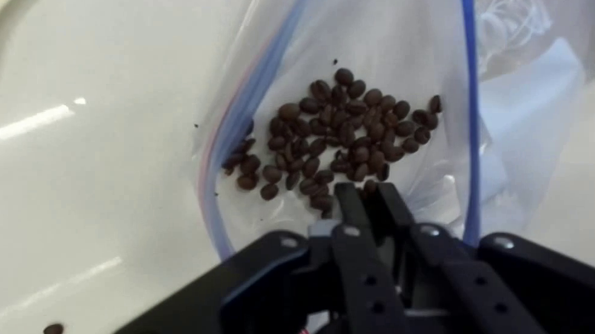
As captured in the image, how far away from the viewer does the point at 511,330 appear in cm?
8.2

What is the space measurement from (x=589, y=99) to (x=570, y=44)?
4.3 centimetres

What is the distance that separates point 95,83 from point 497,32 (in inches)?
7.72

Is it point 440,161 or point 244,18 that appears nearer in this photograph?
point 244,18

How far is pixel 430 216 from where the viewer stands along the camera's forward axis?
0.830 feet

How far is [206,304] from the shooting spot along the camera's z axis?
0.308 feet

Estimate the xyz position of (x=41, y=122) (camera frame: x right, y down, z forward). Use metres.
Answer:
(-0.105, -0.018, 0.178)

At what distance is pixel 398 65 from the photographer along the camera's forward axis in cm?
22.6

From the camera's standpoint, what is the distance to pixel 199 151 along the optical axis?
20.5 cm

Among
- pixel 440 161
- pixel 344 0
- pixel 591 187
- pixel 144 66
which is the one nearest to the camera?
pixel 144 66

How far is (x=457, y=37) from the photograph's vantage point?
22.8 cm

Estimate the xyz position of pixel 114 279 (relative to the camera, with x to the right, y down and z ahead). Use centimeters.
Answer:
(-8.8, 5.4, 20.9)

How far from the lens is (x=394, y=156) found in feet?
0.754

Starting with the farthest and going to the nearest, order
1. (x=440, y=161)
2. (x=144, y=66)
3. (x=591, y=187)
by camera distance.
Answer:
(x=591, y=187)
(x=440, y=161)
(x=144, y=66)

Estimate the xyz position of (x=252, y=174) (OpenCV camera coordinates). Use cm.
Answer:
(-2.2, 0.3, 21.0)

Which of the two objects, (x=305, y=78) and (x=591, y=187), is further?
(x=591, y=187)

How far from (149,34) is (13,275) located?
0.401 feet

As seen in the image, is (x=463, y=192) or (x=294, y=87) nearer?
(x=294, y=87)

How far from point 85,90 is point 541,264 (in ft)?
0.563

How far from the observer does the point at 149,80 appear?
7.37 inches

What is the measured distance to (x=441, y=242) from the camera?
122mm

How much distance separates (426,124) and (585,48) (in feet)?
0.367

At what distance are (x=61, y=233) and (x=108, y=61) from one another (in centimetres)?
8.0
